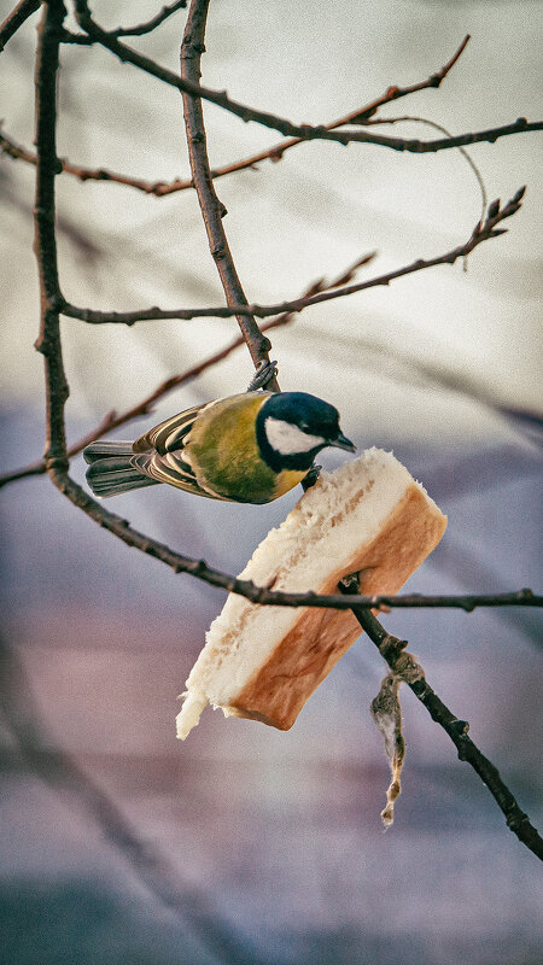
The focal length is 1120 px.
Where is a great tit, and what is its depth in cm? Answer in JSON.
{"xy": [223, 449], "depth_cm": 53.4}
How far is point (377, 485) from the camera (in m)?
0.480
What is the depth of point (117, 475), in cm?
55.7
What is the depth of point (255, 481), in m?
0.524
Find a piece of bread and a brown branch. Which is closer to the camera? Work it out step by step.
Piece of bread: pixel (301, 562), depth: about 48.3 cm
Brown branch: pixel (321, 296), depth: about 40.0 cm
Compare the depths: 40.0 < 48.3
Answer: brown branch
